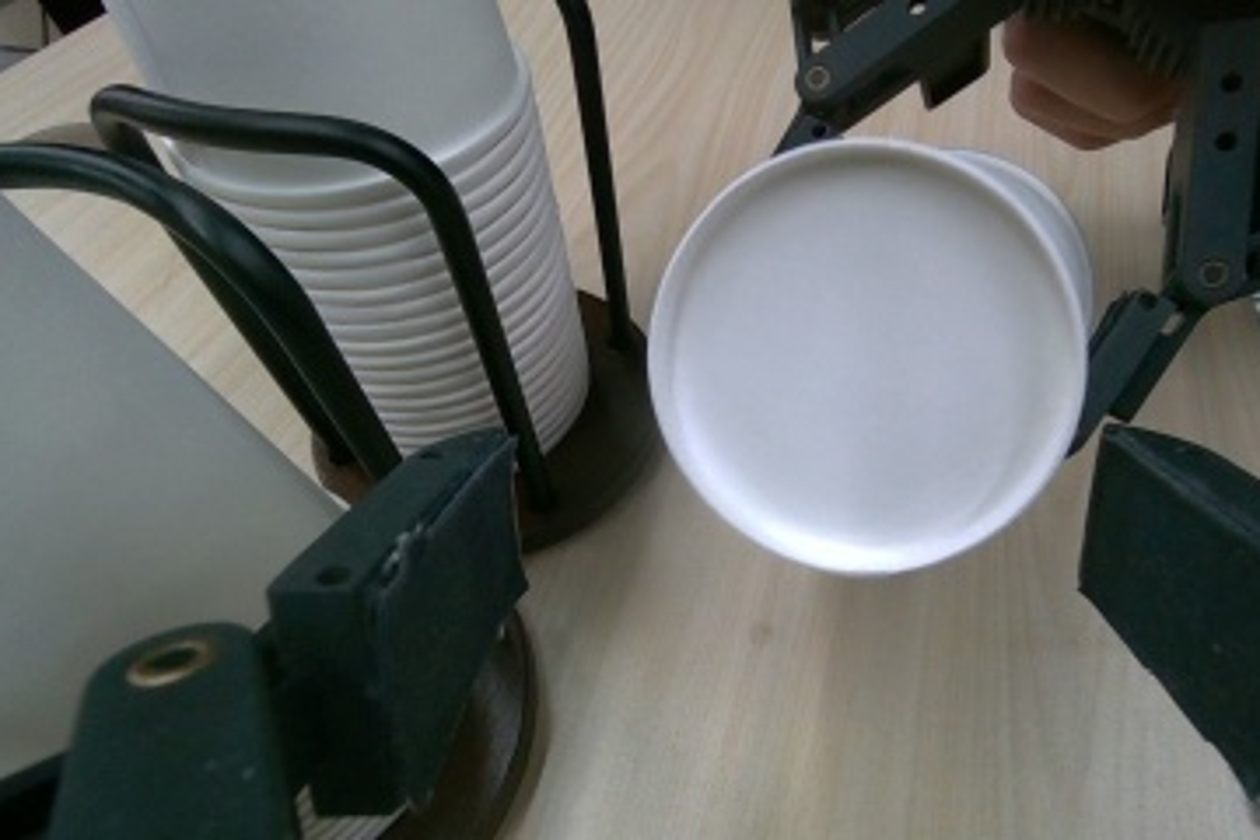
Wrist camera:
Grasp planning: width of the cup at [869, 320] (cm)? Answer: 5.7
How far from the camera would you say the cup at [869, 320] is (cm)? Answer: 10.2
